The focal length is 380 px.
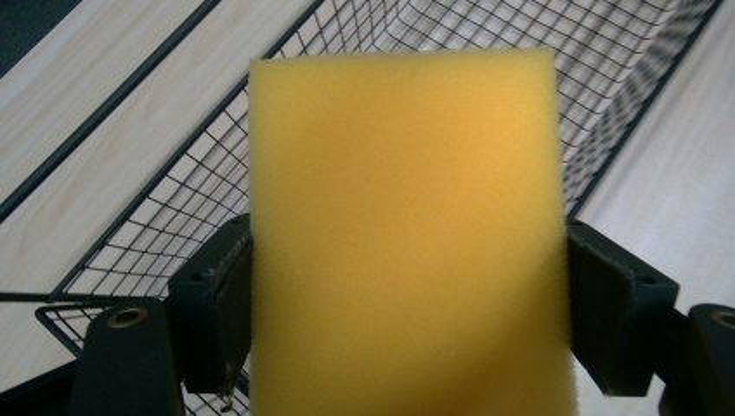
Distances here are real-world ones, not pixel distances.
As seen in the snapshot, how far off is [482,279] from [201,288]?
54 mm

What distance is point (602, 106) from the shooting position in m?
0.231

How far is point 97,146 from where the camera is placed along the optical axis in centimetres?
25.1

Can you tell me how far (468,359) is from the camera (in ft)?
0.254

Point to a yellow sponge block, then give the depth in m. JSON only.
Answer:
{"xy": [408, 234], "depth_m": 0.079}

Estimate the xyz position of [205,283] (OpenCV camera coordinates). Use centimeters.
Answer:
(-2.8, 1.3, 6.5)

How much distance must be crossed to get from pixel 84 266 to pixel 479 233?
16.1 centimetres

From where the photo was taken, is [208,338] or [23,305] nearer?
[208,338]

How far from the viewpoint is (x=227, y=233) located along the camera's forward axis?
0.279ft

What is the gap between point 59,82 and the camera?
0.264 m

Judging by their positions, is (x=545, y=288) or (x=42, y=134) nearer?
(x=545, y=288)

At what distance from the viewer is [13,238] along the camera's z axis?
24.0cm

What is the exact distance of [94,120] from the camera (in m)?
0.120

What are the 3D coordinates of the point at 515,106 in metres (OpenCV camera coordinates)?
(0.031, -0.022, 0.079)

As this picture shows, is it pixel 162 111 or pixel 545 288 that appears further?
pixel 162 111

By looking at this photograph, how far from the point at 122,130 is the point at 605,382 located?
0.953 feet

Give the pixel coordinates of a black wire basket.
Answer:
(607, 78)

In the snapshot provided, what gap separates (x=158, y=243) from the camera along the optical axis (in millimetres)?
232

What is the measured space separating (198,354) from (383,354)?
3.6cm
